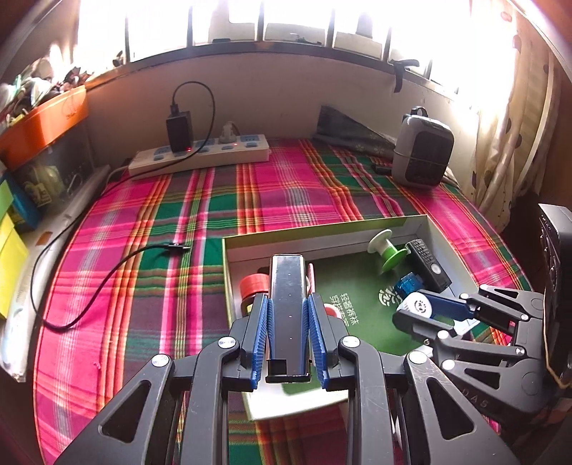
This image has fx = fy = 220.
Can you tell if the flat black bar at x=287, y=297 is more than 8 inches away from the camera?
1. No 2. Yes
1. No
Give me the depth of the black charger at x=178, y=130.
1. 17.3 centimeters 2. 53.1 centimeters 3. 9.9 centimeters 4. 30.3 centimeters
4. 30.3 centimeters
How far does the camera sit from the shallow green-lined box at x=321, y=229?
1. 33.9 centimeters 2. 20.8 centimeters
2. 20.8 centimeters
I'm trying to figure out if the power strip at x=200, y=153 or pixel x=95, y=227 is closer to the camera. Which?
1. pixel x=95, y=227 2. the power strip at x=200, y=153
1. pixel x=95, y=227
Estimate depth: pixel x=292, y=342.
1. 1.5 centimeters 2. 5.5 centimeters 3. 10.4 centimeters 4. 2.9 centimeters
3. 10.4 centimeters
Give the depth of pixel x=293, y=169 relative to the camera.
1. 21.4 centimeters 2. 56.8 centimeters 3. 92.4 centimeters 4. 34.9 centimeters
4. 34.9 centimeters
